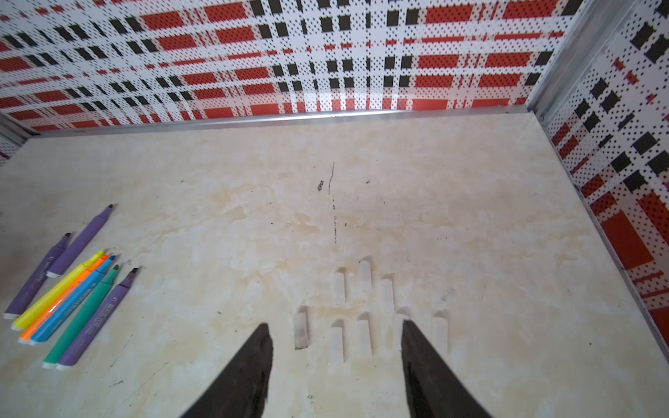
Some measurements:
The end effector points straight at the purple pen at (80, 344) after shifting 33.3 centimetres to the left and 19.7 centimetres down.
The forward offset of the purple pen at (80, 344) from the gripper's fingertips along the gripper's pointing direction is 13.0 centimetres.
